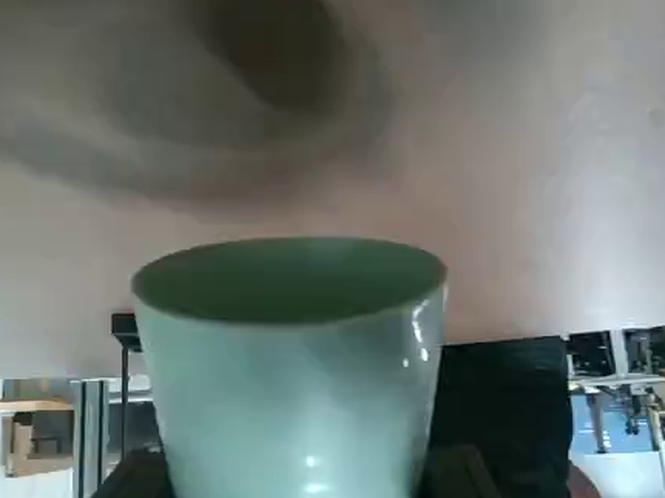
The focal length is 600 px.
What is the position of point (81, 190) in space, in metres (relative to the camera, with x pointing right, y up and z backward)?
(-0.079, 0.018, -0.188)

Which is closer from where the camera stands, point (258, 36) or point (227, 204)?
point (258, 36)

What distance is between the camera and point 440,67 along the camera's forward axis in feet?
0.433

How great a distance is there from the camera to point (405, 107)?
0.489 ft

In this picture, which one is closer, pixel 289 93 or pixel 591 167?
pixel 289 93

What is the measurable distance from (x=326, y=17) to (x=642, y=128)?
0.105m

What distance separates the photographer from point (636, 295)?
47.2 cm

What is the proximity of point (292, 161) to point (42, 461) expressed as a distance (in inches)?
148.82

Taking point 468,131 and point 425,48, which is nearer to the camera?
point 425,48

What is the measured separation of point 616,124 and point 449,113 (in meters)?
0.050

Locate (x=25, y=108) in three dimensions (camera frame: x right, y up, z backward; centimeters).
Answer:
(-7.0, 3.2, -13.9)

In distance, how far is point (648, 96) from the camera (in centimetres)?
15.0

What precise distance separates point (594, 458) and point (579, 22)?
587.2 centimetres

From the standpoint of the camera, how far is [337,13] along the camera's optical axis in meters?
0.112

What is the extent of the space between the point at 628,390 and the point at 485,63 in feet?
17.126

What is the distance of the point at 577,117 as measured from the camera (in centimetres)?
16.0

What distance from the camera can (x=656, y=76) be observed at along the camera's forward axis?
0.141 m

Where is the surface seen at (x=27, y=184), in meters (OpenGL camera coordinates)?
(-0.092, 0.019, -0.181)

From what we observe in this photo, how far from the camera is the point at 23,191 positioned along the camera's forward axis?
18.7 centimetres

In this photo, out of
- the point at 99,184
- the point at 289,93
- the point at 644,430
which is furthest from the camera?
the point at 644,430

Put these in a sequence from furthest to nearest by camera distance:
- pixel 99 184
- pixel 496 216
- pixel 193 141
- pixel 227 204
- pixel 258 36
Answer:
pixel 496 216 > pixel 227 204 > pixel 99 184 > pixel 193 141 > pixel 258 36

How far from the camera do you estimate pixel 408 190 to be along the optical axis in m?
0.207
